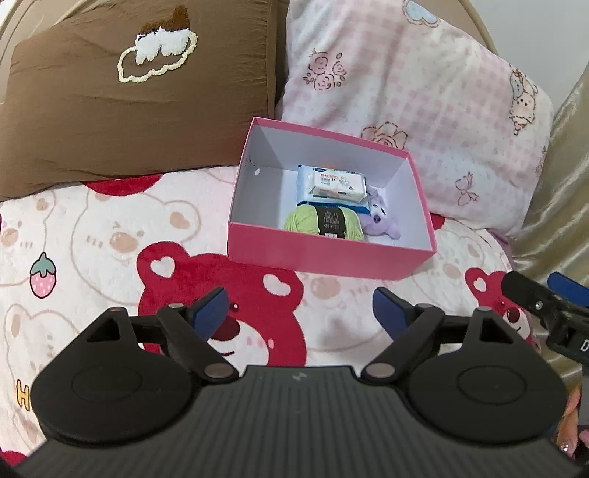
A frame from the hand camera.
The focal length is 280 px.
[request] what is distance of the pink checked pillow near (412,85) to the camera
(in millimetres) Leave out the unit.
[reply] 400
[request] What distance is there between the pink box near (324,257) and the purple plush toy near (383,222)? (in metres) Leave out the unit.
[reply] 0.149
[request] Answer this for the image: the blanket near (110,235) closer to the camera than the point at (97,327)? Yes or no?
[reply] No.
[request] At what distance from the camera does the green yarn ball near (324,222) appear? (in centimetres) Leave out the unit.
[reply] 37.4
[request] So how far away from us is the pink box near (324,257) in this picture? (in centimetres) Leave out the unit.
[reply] 36.6
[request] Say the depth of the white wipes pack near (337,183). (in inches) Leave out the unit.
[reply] 16.3
